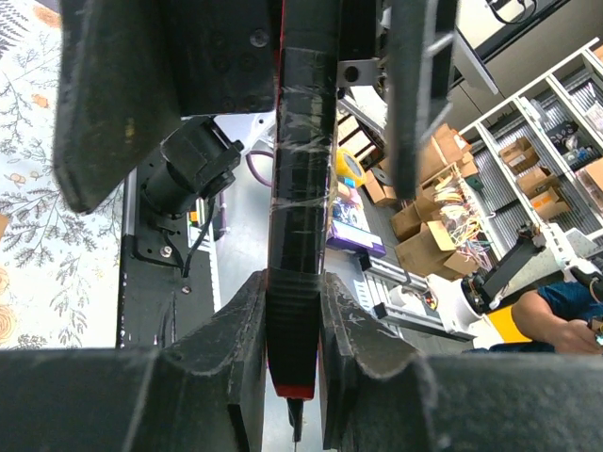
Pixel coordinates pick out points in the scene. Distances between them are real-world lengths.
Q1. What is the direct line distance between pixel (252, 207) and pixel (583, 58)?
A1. 424.7 centimeters

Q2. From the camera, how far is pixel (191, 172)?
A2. 46.3 centimeters

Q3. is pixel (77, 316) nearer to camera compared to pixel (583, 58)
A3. yes

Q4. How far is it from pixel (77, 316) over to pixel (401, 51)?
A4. 41.2 centimeters

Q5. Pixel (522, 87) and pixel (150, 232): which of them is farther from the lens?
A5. pixel (522, 87)

